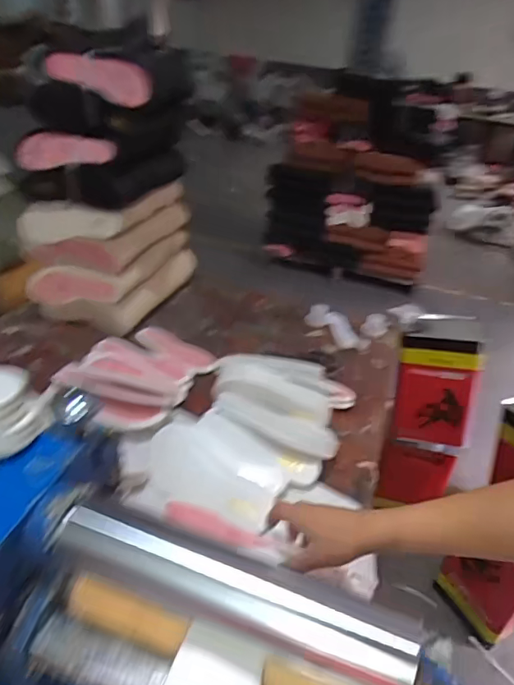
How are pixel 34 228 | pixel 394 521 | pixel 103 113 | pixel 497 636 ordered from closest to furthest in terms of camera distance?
pixel 394 521, pixel 103 113, pixel 34 228, pixel 497 636

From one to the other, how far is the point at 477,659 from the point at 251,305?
1.17 meters

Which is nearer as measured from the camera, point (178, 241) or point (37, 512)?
point (37, 512)

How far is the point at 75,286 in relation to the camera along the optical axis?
1089 millimetres

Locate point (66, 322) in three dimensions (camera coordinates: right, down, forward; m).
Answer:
(-0.443, -0.047, 1.133)

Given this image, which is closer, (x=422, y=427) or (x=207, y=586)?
(x=207, y=586)

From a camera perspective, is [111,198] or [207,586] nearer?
[207,586]

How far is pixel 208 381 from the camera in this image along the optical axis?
990mm

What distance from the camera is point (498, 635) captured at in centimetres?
139.6

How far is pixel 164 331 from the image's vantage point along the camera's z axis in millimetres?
1135

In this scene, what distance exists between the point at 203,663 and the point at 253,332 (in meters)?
0.90

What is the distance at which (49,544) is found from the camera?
1.115 feet

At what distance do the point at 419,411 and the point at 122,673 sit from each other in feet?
4.22

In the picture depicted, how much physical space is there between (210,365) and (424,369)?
0.70 metres

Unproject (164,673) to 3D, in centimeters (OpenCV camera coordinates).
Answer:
(-6.7, 24.0, 35.3)

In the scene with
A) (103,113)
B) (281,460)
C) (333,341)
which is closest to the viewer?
(281,460)

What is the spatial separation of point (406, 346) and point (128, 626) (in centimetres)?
117.9

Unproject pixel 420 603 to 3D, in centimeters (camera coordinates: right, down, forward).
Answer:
(48.7, 77.5, 145.2)

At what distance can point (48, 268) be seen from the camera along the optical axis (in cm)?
106.5

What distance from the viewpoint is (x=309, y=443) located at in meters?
0.82

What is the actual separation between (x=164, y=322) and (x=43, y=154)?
431 millimetres

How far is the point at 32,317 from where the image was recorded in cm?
111.1

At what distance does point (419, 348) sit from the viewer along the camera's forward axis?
1402 mm
